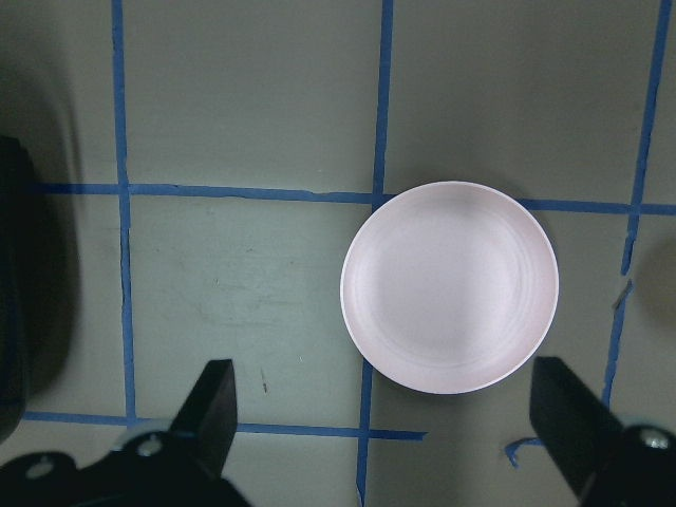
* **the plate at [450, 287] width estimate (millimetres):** 197
